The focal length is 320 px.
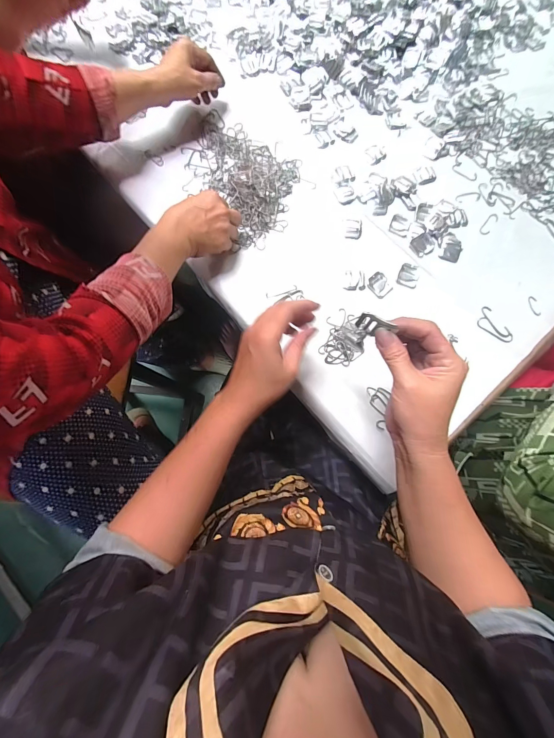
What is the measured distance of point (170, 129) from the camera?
0.535 metres

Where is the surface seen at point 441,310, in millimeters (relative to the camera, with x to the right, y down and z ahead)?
(237, -84, 460)

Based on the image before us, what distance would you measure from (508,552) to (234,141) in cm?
75.7

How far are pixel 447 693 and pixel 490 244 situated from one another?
54.5cm

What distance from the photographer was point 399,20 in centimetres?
56.7

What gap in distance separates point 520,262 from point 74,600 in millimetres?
663

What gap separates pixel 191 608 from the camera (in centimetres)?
20.0

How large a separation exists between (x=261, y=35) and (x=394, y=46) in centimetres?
24.1

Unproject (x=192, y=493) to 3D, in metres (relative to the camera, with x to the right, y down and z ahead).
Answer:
(-0.081, 0.119, 0.307)

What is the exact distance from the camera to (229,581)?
0.245 metres

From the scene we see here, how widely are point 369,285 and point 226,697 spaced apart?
1.479 feet

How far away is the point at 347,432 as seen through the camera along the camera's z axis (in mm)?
426

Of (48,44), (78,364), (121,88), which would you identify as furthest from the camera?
(48,44)

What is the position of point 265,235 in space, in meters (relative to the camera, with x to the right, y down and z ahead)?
(-0.018, -0.204, 0.487)

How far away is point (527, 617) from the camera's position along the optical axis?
0.857 feet

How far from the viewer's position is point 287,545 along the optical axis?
0.280 metres

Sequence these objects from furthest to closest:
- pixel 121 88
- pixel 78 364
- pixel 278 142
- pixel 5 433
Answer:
pixel 278 142 → pixel 121 88 → pixel 78 364 → pixel 5 433

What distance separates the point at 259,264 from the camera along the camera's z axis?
0.480 metres

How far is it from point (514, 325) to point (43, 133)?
2.210ft

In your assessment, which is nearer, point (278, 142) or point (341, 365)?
point (341, 365)

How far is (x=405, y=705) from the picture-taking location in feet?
0.523

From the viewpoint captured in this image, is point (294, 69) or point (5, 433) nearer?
point (5, 433)

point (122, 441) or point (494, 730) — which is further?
point (122, 441)
